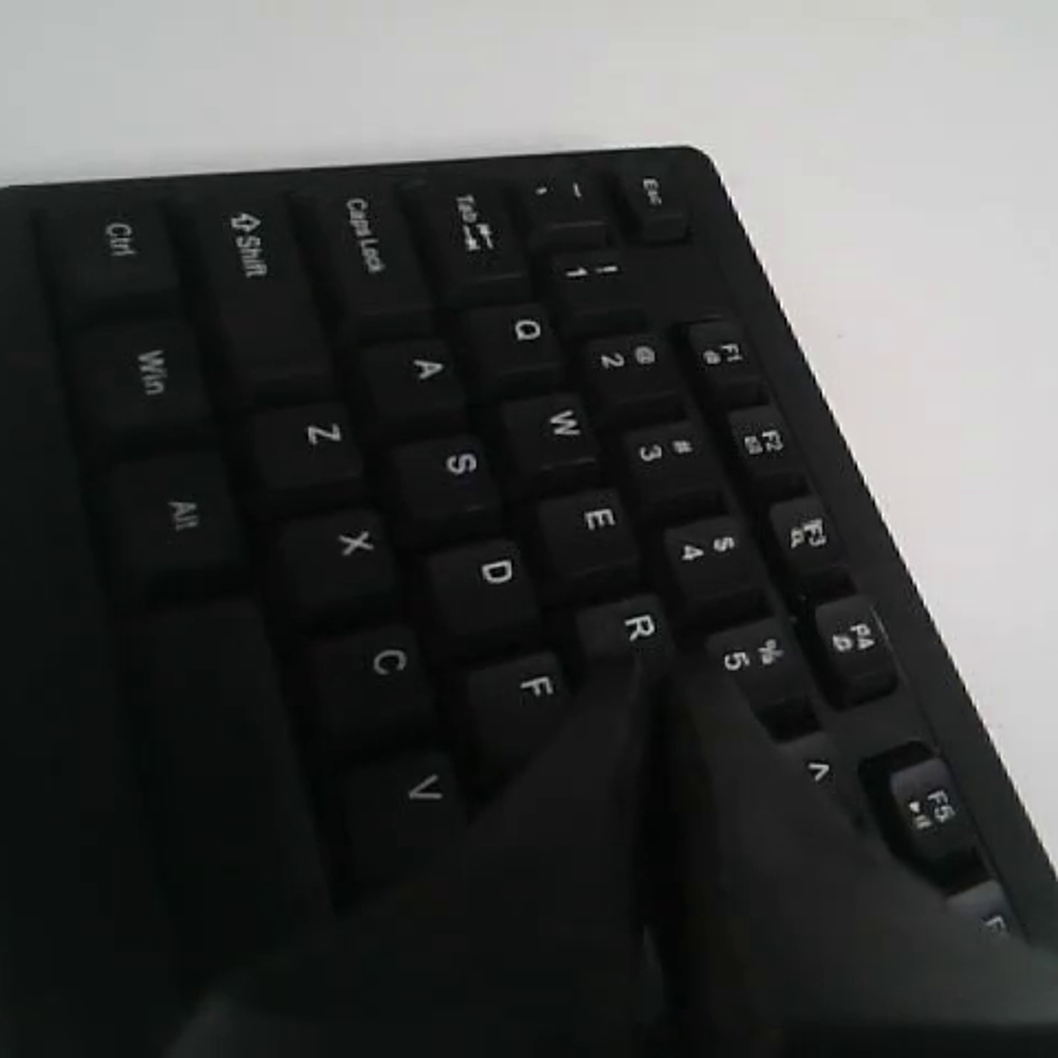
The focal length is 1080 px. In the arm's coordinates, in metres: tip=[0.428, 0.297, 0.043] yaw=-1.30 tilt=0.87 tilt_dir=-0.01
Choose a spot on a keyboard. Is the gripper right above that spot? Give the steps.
Keyboard: at (327, 457)
Where the gripper would land: (524, 861)
Gap right in the picture ≈ -0.040 m
Gap up in the picture ≈ 0.054 m
Picture right, in the arm's axes = (cos(yaw), sin(yaw)) = (cos(-1.30), sin(-1.30)) = (0.267, -0.964)
Picture up, in the arm's axes = (-sin(yaw), cos(yaw)) = (0.964, 0.267)
Move = gap right · picture right + gap up · picture up = -0.040 · (0.267, -0.964) + 0.054 · (0.964, 0.267) = (0.041, 0.053) m
Target = tip + move = (0.428, 0.297) + (0.041, 0.053) = (0.469, 0.350) m
Length of the move = √(0.041² + 0.053²) = 0.067 m
Lined up (within 0.02 m)? 0.067 ≥ 0.02, so no
